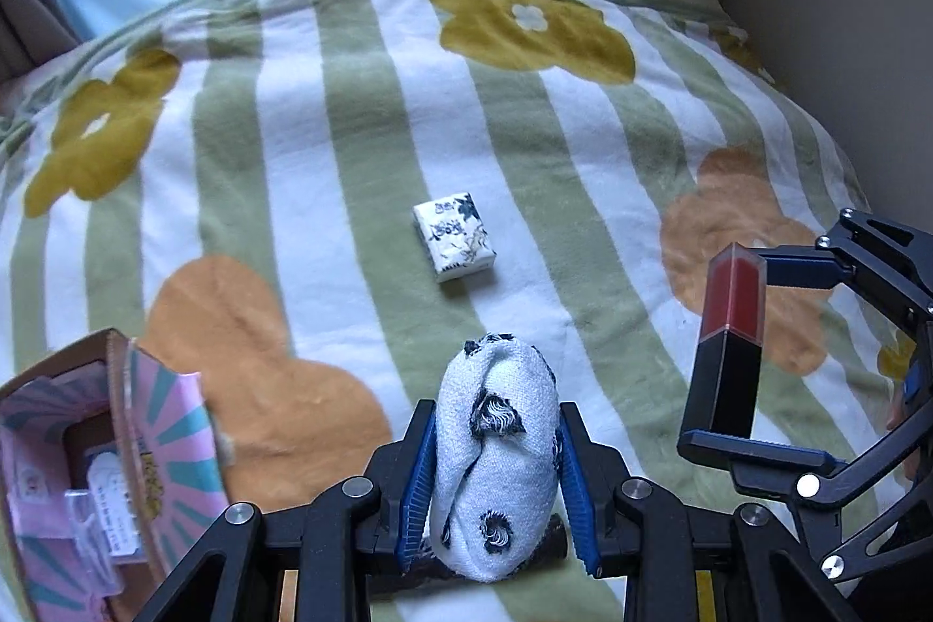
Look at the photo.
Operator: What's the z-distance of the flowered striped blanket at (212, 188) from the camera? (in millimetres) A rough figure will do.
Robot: I'd say 280 millimeters.
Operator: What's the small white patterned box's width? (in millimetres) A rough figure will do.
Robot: I'd put it at 46 millimeters.
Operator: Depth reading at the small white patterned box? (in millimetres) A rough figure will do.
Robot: I'd estimate 300 millimeters.
